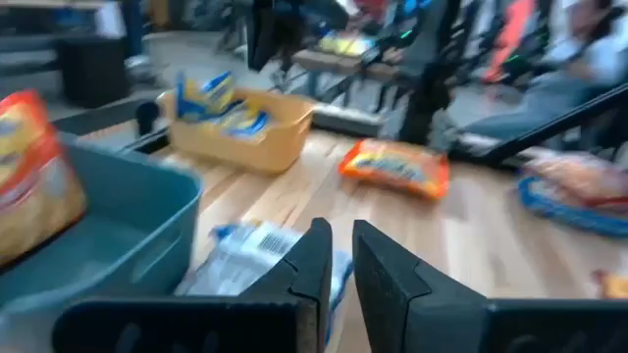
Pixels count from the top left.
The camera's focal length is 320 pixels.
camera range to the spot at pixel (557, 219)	0.422 meters
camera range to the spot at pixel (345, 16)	0.338 meters
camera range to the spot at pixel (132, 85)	3.511 meters
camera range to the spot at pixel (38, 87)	3.228 meters
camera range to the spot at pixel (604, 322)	0.036 meters
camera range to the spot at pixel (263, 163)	0.432 meters
